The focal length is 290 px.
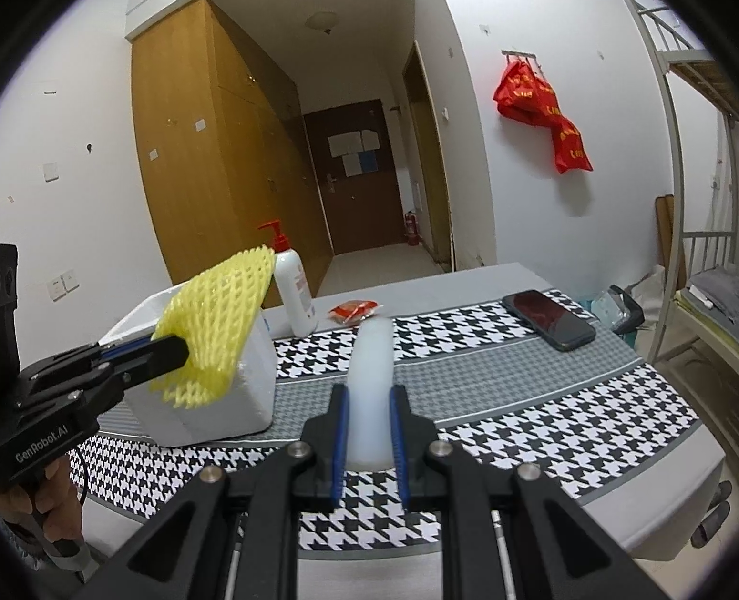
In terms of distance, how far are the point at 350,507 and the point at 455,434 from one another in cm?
12.0

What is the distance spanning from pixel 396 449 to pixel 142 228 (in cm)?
183.5

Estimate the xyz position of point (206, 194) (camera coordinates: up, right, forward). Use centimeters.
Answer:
(58.5, -87.6, 133.0)

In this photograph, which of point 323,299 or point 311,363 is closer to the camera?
point 311,363

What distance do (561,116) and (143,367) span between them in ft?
5.356

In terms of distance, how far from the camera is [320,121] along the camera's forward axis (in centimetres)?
334.4

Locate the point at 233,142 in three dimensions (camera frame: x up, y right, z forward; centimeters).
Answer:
(92.1, -77.5, 138.1)

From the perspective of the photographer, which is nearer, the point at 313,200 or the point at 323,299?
the point at 323,299

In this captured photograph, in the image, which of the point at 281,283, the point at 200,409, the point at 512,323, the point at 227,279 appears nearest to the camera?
the point at 227,279

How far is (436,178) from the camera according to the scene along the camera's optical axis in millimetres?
2625

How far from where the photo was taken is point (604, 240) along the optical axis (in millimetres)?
1290

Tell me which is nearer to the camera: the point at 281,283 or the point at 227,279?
the point at 227,279

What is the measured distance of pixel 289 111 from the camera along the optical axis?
105.72 inches

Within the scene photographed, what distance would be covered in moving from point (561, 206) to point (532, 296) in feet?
3.896

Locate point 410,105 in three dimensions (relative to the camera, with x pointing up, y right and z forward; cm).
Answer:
(190.3, 39.4, 236.6)

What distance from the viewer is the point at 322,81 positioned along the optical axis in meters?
3.093

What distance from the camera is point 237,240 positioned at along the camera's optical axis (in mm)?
1446

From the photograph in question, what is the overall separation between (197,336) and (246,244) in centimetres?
151.2

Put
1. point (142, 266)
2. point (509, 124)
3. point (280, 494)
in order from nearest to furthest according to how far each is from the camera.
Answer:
point (280, 494), point (509, 124), point (142, 266)

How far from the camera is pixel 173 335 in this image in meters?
0.128

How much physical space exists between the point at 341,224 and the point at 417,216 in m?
1.035

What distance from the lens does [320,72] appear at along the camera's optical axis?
2.976m

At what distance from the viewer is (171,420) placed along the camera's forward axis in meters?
0.262
